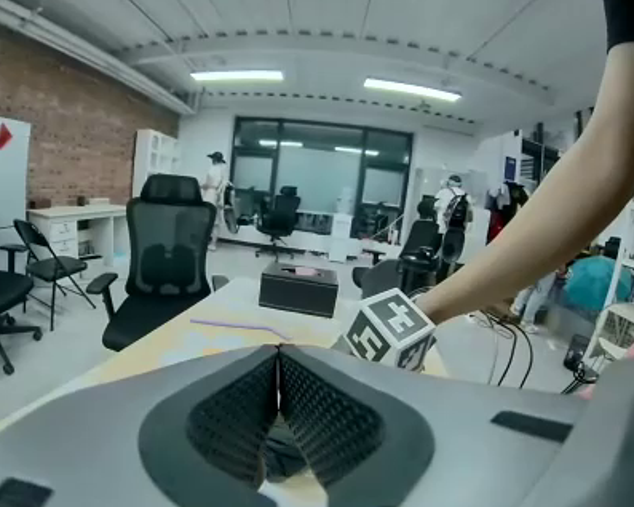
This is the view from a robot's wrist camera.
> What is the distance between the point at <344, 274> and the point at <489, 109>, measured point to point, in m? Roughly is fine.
approx 3.7 meters
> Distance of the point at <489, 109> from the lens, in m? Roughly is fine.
Its depth is about 3.3 meters.
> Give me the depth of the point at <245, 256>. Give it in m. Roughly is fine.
4.0 meters, roughly.
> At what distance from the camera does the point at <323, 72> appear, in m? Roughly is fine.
Roughly 3.0 meters.
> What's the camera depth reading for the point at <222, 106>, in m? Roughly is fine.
Somewhere near 4.0 meters.
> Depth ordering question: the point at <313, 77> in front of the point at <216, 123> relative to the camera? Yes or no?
Yes.
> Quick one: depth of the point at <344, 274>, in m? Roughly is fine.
3.8 meters or so.
